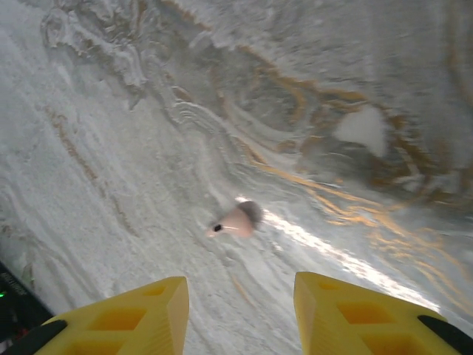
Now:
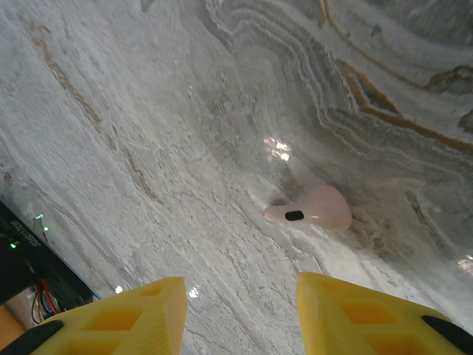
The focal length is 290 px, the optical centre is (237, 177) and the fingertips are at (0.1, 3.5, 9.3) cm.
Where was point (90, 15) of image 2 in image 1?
[95, 110]
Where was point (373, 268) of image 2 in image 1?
[273, 264]
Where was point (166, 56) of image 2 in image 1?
[143, 135]
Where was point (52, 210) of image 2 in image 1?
[45, 256]
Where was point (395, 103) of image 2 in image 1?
[264, 159]
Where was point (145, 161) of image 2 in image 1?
[127, 205]
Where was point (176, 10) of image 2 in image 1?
[149, 110]
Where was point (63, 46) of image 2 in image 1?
[74, 128]
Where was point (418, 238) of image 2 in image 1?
[292, 238]
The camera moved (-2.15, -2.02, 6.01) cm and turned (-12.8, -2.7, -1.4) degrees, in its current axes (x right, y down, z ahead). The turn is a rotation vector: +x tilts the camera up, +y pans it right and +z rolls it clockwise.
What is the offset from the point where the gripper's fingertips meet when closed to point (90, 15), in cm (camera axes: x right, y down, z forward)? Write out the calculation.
Same point in image 1: (95, 110)
Lens distortion: small
Without the rotation = (95, 110) rotated by (12.8, 2.7, 1.4) degrees = (103, 36)
Shift in y = 36 − 15 = 21 px
Pixels from centre = 36 − 177 = -141 px
Depth = (focal length × move down − pixels from centre × move ahead) ÷ shift = (290 × (-2.02) − (-141) × 6.01) ÷ 21 = (-585.8 − (-847.41)) ÷ 21 = 261.61 ÷ 21 = 12.5 cm
Right of the camera = (x − centre x) × depth ÷ focal length = (90 − 237) × 12.5 ÷ 290 = -6.3 cm
Down from the camera = (y − centre y) × depth ÷ focal length = (15 − 177) × 12.5 ÷ 290 = -7.0 cm
Offset = (right, down, depth) − fingertips = (-6.3, -7.0, 12.5) − (0.1, 3.5, 9.3) = (-6.4, -10.5, 3.2) cm
Between the fingers? no
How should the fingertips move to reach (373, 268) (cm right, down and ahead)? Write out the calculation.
Same point in image 1: (273, 264)
Lens distortion: small
Without the rotation = (273, 264) rotated by (12.8, 2.7, 1.4) degrees = (284, 198)
Shift in x = 284 − 373 = -89 px
Pixels from centre = 284 − 237 = 47 px
Depth = (focal length × move right − pixels from centre × move ahead) ÷ shift = (290 × (-2.15) − 47 × 6.01) ÷ (-89) = (-623.5 − 282.47) ÷ (-89) = -905.97 ÷ (-89) = 10.2 cm
Right of the camera = (x − centre x) × depth ÷ focal length = (373 − 237) × 10.2 ÷ 290 = 4.8 cm
Down from the camera = (y − centre y) × depth ÷ focal length = (268 − 177) × 10.2 ÷ 290 = 3.2 cm
Offset = (right, down, depth) − fingertips = (4.8, 3.2, 10.2) − (0.1, 3.5, 9.3) = (4.7, -0.3, 0.9) cm
Between the fingers? maybe
